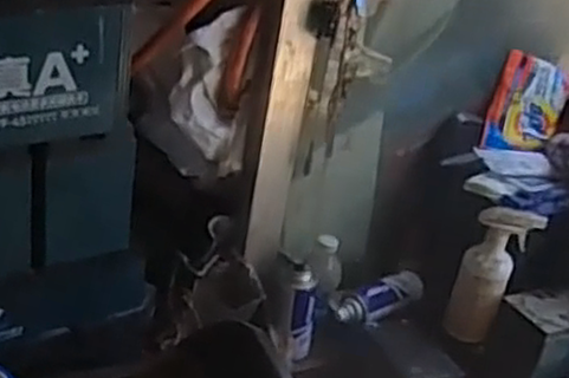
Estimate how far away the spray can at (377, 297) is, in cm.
137.6
